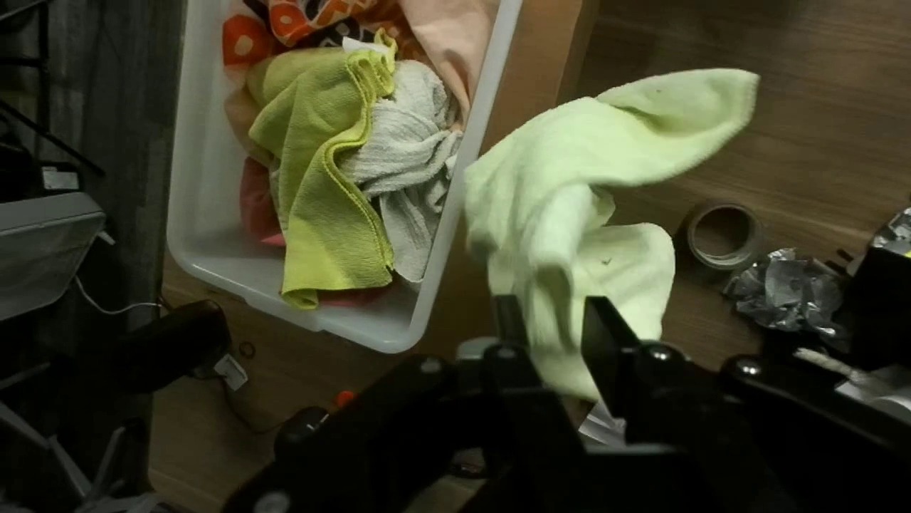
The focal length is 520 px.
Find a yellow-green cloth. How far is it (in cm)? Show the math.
Pixel: (317, 86)
Edges: (320, 48), (330, 289)
Apparent size = sqrt((330 - 320)^2 + (289 - 48)^2) = 241 px
Physical size ≈ 20.5 cm
Distance from the camera = focal length * physical size / apparent size = 520 * 20.5 / 241 = 44.2 cm
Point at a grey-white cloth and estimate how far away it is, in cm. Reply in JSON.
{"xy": [396, 166], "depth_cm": 40.0}
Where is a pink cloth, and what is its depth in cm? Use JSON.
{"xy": [450, 23], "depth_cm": 41.0}
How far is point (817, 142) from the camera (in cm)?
65.4
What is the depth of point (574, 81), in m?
0.570
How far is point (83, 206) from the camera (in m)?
1.826
